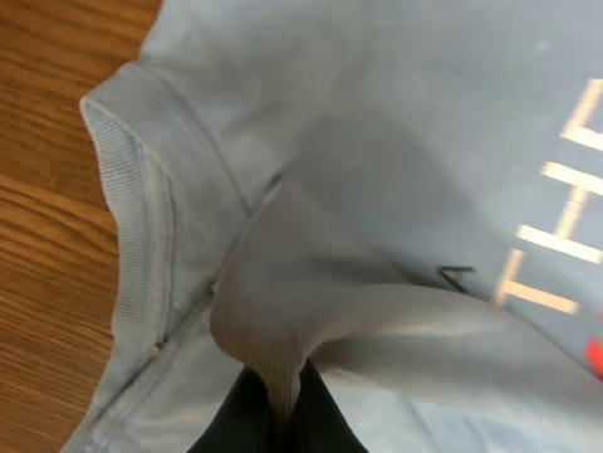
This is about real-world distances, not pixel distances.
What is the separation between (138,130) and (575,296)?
0.598 feet

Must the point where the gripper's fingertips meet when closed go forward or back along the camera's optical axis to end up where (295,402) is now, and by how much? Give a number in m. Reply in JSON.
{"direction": "back", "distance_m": 0.025}

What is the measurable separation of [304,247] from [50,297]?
4.54 inches

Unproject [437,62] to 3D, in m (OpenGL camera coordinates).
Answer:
(0.049, 0.059, -0.148)

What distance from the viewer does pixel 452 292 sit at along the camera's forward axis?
6.51 inches

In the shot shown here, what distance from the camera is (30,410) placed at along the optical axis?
0.19m

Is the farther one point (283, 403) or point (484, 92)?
point (484, 92)

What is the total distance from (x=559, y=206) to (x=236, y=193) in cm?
12.4

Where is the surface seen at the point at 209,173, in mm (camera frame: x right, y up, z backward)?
(-36, 21, -157)

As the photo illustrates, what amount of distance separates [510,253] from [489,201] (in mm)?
23

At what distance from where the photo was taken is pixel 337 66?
149 mm

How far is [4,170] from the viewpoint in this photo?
162mm

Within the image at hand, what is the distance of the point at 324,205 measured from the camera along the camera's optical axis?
0.525 ft

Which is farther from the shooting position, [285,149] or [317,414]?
[285,149]

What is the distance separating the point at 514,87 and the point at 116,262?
0.17 m

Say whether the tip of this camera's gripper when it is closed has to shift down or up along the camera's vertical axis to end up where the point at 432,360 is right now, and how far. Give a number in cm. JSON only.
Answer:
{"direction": "down", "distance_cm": 2.0}

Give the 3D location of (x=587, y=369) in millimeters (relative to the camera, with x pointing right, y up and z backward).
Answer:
(118, -59, -173)

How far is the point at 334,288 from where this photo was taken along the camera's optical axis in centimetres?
16.3

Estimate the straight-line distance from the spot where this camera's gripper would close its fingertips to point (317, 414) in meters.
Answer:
0.03

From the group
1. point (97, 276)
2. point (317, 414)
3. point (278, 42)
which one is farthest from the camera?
point (97, 276)

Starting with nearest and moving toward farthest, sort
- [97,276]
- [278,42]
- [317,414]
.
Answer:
1. [317,414]
2. [278,42]
3. [97,276]

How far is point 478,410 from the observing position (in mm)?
172

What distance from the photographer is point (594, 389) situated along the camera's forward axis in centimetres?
17.2

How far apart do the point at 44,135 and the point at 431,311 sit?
0.559ft

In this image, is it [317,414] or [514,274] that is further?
[514,274]

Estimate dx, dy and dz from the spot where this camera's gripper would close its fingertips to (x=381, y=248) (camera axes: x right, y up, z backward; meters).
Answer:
(0.037, 0.025, -0.068)

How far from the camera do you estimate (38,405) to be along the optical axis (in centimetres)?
18.7
